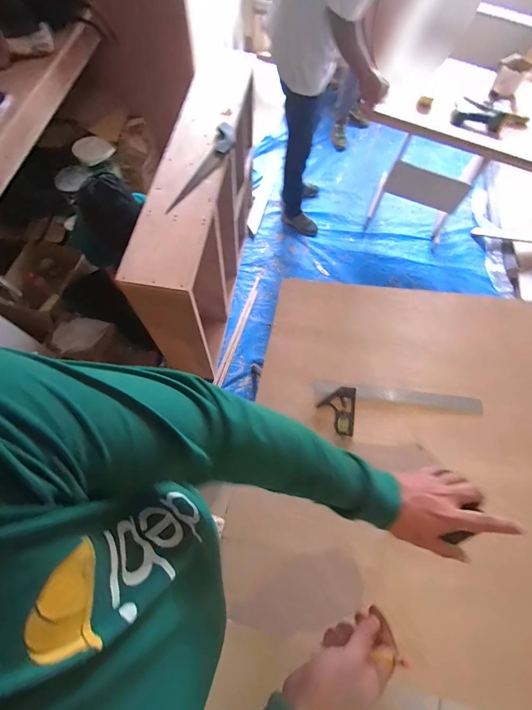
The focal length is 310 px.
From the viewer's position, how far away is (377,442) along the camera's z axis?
0.563m

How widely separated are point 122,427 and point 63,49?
1.578m

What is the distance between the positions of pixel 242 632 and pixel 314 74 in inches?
64.98

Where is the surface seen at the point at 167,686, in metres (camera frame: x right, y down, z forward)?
(-0.078, 0.264, 0.246)

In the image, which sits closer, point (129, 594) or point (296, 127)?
point (129, 594)

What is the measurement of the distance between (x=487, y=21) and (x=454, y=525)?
2.018m

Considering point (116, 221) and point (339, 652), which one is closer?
point (339, 652)

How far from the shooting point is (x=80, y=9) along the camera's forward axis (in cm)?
119.0

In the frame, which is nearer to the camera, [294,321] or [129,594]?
[129,594]

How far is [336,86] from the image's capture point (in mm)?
1900

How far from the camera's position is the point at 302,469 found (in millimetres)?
367

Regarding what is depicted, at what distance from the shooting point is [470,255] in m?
1.895

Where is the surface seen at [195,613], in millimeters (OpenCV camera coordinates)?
(-68, 249, 298)

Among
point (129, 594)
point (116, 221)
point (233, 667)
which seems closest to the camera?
point (129, 594)

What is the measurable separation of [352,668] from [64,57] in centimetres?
179.1

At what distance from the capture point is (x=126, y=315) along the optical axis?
1.374 metres

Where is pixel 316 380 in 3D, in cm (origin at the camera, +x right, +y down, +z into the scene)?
(10.2, 5.2, 62.1)

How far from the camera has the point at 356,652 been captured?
0.342 m

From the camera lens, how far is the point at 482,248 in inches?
75.89

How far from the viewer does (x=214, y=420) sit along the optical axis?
0.285 metres

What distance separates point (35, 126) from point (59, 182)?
0.975 feet

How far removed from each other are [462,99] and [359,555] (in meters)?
1.898

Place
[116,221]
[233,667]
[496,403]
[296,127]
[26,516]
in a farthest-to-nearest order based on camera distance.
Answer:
[116,221] > [296,127] > [496,403] > [233,667] > [26,516]
